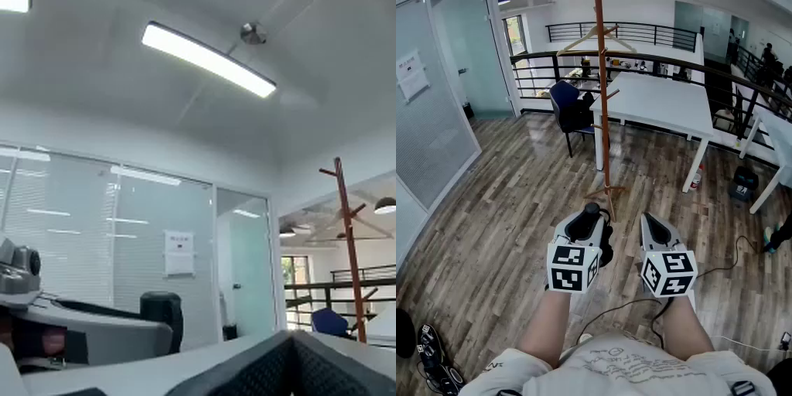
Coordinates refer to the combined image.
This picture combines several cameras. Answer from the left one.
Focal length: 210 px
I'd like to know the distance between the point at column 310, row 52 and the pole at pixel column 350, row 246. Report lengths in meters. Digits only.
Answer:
2.69
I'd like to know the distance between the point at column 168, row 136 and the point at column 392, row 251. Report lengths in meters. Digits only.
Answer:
7.73
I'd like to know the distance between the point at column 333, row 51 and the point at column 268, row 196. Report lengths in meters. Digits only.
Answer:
2.28
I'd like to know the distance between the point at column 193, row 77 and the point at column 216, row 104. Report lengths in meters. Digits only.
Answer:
0.51
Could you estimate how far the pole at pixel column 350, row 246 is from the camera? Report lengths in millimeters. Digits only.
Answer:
727
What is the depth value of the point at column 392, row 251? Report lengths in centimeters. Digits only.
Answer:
503
